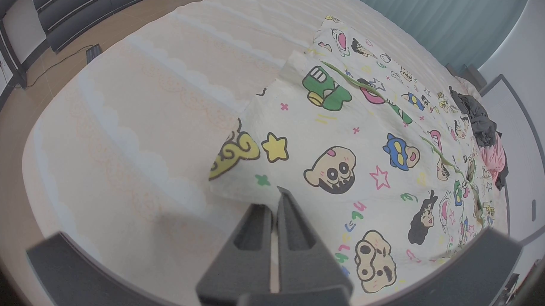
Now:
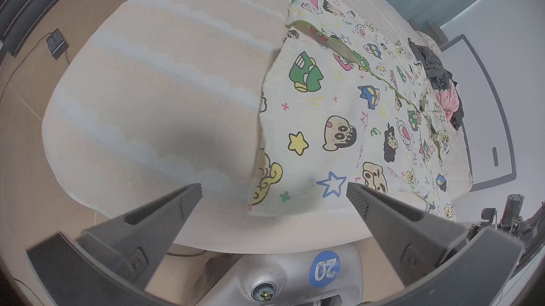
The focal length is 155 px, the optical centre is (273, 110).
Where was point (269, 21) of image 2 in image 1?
[268, 65]
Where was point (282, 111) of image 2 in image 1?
moved
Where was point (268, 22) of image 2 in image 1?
[267, 65]
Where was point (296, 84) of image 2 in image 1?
moved
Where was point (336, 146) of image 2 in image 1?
moved
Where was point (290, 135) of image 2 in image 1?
moved
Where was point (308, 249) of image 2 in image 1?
out of view
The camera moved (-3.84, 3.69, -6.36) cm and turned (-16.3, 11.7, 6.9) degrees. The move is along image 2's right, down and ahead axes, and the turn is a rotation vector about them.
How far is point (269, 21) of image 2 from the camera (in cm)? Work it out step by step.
Same point in image 1: (268, 65)
Lens distortion: too large to triangulate
Estimated depth ≈ 20.0 cm
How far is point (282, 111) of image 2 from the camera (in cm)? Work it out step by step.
Same point in image 1: it moved, so can't triangulate
Estimated depth ≈ 14.1 cm
